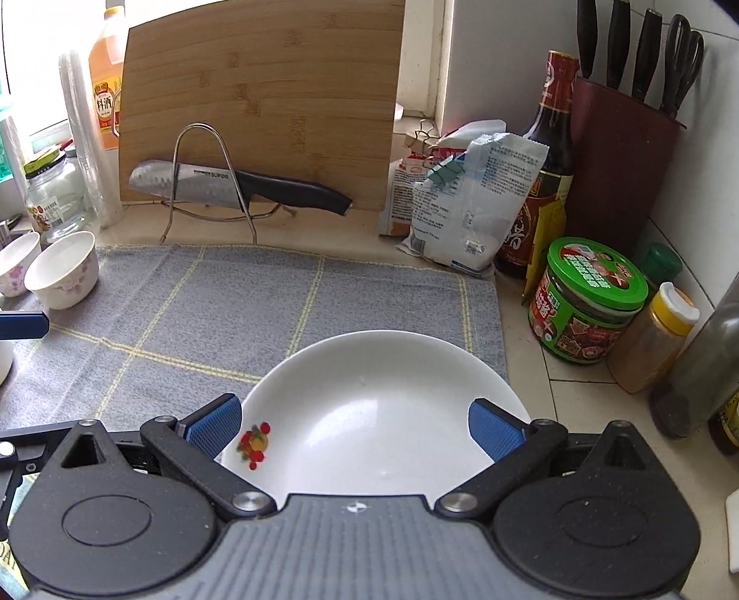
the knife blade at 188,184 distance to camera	0.357 metres
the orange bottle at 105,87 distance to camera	0.348 metres
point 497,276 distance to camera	0.371 metres
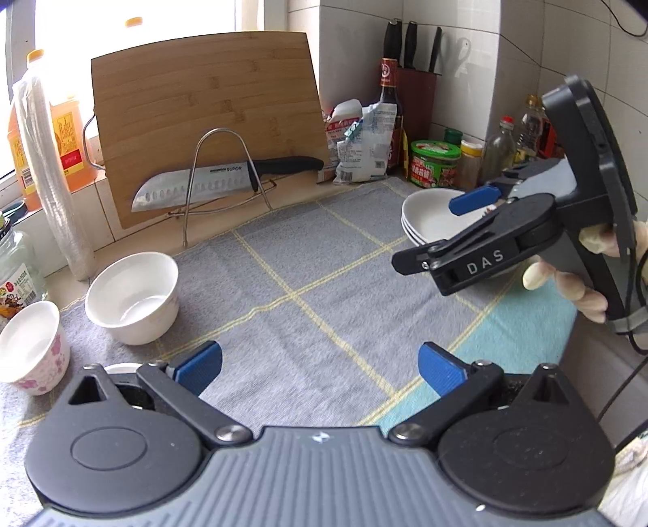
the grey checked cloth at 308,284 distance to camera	0.342 metres
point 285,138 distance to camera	0.441 metres
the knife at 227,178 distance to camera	0.397 metres
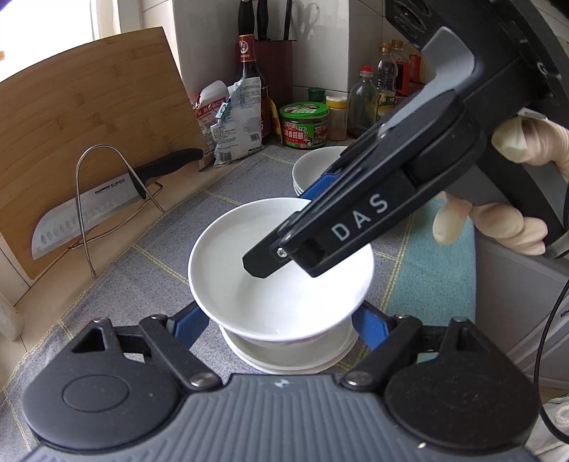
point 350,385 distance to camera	0.055 metres
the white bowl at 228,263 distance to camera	0.181 metres
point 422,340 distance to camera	0.093 metres
